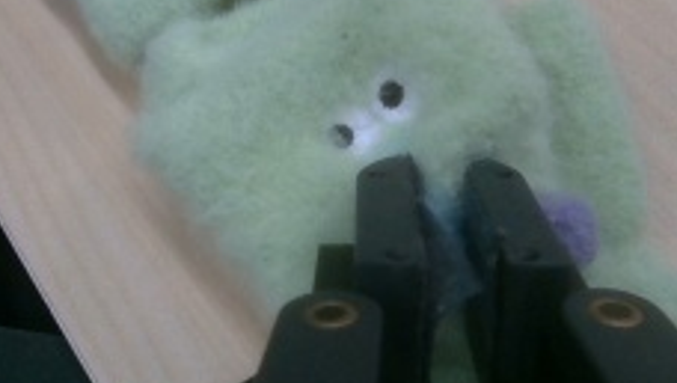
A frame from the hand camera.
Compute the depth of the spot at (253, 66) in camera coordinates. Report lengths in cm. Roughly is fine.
Around 10 centimetres.
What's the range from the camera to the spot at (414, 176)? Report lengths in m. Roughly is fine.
Around 0.10 metres.
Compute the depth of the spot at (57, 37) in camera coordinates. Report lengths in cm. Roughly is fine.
Around 15 centimetres.
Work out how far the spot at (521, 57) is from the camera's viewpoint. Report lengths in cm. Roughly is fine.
Around 10 centimetres.
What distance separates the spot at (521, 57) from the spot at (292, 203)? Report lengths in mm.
Around 42 millimetres.
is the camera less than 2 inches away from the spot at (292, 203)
No.
